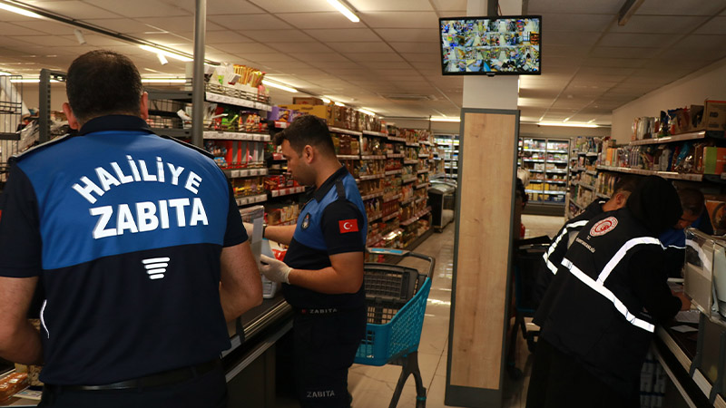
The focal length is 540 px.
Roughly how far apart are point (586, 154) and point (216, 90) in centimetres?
1107

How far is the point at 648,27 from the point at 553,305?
14.8 feet

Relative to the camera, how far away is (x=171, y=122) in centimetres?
373

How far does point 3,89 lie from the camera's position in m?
3.14

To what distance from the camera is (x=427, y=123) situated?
21.4 m

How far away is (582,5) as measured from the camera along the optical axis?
5.29 metres

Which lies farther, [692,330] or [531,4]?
[531,4]

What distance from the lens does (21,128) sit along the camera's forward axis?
346 centimetres

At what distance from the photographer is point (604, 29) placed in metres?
6.17

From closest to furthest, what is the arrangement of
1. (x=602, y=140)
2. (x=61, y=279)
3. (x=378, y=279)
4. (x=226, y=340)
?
(x=61, y=279) → (x=226, y=340) → (x=378, y=279) → (x=602, y=140)

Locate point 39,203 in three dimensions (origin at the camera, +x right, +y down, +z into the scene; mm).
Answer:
(-742, -1, 1249)

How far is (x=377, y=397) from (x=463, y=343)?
745 millimetres

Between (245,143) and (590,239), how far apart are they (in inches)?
120

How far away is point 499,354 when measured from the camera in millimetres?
3789

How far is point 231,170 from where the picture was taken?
4480mm

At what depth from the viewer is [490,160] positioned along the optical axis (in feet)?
12.1

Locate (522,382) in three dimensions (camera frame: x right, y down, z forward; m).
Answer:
(1.25, 1.40, 4.29)

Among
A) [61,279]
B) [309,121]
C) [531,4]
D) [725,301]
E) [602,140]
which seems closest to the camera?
[61,279]

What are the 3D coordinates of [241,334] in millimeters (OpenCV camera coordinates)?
(-483, 519, 2172)

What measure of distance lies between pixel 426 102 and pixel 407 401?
41.3 feet

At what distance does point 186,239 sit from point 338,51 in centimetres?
758

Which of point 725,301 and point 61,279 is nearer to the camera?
point 61,279
